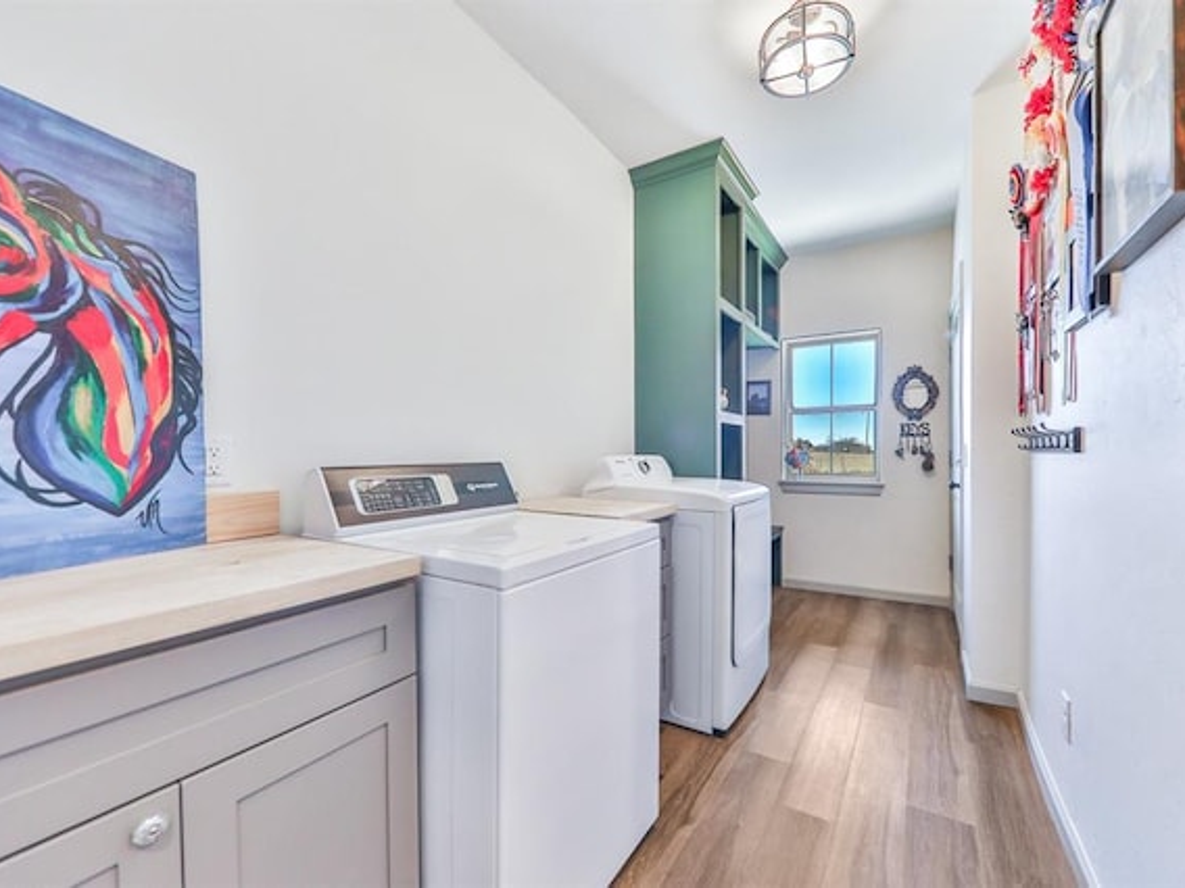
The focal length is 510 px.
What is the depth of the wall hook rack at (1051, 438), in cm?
143.0
